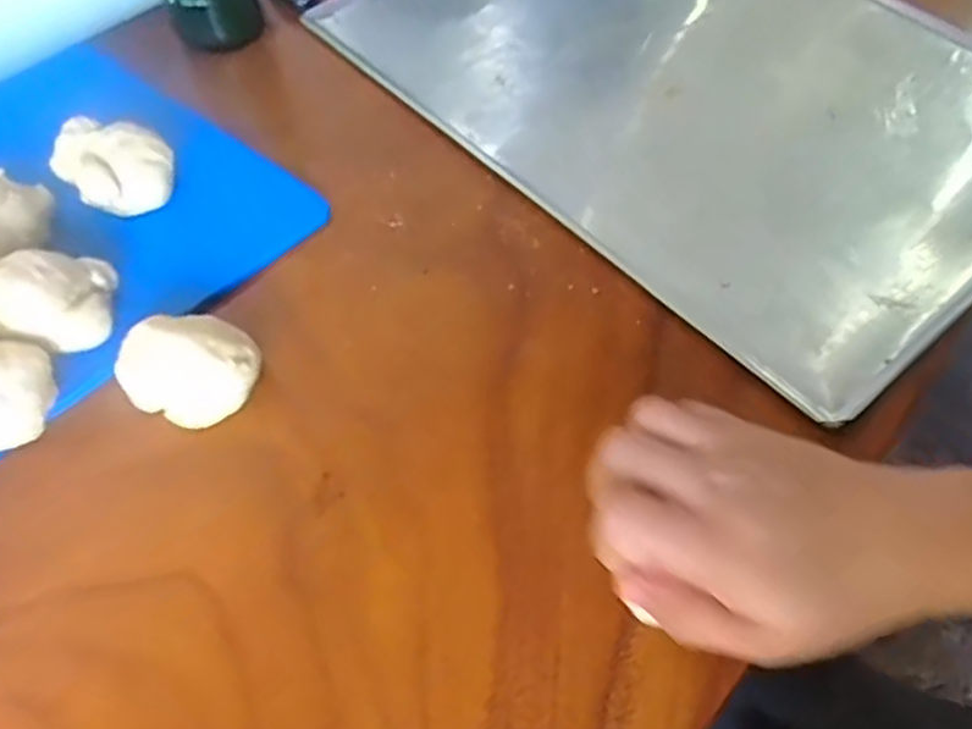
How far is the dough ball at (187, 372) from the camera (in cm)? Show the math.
Edges: (114, 371), (260, 371)
True span ≈ 6.7 cm
Span in pixels = 260 - 114 = 146 px
Focal length ≈ 810 px
Distance = focal length * true span / span in pixels = 810 * 6.7 / 146 = 37.2 cm
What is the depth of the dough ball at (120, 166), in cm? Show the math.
Edges: (49, 166), (176, 166)
True span ≈ 6.8 cm
Span in pixels = 176 - 49 = 127 px
Distance = focal length * true span / span in pixels = 810 * 6.8 / 127 = 43.4 cm
